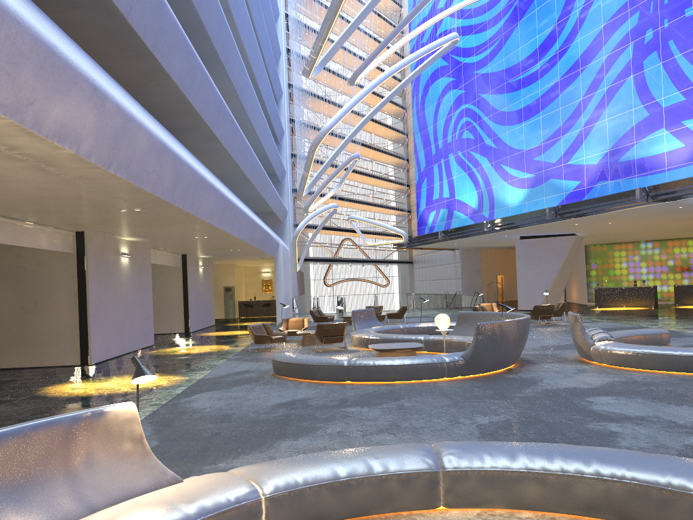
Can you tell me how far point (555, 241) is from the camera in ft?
106

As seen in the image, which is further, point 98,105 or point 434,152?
point 434,152

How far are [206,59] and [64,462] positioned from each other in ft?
58.1

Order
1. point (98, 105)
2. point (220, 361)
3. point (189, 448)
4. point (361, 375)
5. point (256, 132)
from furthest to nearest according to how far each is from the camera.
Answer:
point (256, 132)
point (220, 361)
point (361, 375)
point (98, 105)
point (189, 448)

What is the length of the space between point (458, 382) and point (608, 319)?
51.5ft

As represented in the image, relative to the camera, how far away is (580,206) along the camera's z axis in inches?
937

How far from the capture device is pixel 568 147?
26578 mm

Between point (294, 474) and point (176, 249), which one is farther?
point (176, 249)

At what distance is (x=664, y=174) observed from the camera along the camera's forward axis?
71.5ft

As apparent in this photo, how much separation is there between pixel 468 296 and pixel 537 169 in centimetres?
1641

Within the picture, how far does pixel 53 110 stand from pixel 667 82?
855 inches

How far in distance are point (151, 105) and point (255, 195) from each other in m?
15.7

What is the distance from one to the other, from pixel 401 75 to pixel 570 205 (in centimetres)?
4003

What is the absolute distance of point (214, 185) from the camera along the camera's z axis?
46.2ft

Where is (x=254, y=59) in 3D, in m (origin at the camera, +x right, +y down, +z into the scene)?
(-3.87, -9.26, 25.12)

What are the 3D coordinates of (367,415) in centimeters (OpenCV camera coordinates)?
(28, 181, 804)

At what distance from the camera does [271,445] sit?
21.9ft

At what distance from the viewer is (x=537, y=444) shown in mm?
4763

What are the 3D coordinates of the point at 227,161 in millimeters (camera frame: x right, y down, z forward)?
(-4570, -4578, 23080)

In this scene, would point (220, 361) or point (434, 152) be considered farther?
point (434, 152)

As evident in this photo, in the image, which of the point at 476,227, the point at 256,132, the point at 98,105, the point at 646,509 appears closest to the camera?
the point at 646,509

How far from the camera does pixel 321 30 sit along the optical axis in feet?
55.6

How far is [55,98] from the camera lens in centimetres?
627
